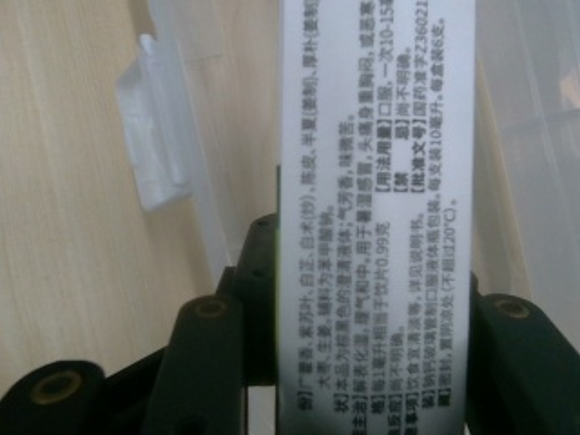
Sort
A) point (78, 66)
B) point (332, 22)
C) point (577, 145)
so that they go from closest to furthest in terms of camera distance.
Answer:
point (332, 22) < point (78, 66) < point (577, 145)

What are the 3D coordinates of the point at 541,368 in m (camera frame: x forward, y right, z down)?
(0.057, 0.037, 0.022)

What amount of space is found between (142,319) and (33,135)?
13.6 cm

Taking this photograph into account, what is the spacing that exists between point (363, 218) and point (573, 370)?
0.038 m

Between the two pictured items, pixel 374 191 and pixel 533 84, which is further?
pixel 533 84

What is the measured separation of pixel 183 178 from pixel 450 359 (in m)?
0.123

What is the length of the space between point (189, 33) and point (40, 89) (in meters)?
0.100

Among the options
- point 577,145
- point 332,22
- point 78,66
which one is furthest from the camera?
point 577,145

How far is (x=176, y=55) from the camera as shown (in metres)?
0.256

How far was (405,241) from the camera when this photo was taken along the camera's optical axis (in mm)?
64

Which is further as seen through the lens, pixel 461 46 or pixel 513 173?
pixel 513 173

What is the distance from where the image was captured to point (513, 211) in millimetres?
271

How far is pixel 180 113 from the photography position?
6.22 inches

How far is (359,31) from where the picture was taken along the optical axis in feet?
0.202

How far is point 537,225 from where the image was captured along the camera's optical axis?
27.2 cm

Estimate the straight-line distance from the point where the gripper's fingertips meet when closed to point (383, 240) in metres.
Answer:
0.049

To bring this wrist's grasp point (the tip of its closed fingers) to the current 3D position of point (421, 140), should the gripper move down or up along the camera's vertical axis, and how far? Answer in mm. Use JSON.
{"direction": "up", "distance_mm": 19}

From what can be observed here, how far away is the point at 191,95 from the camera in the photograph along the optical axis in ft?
0.843

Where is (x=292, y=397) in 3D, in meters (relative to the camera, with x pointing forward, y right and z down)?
(0.065, 0.000, 0.030)

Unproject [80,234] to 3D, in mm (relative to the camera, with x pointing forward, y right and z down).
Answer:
(254, -133, 11)

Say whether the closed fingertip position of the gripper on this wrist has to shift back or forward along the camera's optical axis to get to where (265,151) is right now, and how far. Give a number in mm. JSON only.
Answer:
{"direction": "forward", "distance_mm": 148}

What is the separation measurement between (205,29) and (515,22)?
0.213 meters

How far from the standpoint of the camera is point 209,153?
0.258m

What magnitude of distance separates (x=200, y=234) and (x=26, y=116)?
0.433 feet

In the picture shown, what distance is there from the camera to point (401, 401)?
65 mm

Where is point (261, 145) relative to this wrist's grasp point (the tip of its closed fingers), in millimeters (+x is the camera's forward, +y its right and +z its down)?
(148, -30, -53)

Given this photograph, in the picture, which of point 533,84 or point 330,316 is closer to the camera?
point 330,316
